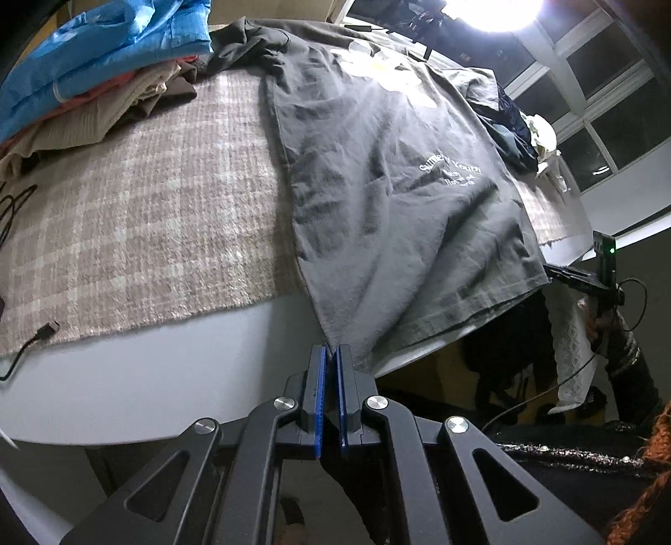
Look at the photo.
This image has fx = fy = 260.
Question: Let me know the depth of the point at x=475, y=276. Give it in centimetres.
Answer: around 27.0 centimetres

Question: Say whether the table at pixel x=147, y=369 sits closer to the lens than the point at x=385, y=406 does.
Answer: no

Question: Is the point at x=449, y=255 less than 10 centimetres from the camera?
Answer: no

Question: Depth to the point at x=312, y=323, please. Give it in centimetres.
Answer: around 19.2 centimetres

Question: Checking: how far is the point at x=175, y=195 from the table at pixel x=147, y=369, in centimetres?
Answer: around 13.8 centimetres

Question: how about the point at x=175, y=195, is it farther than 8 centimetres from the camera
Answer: yes

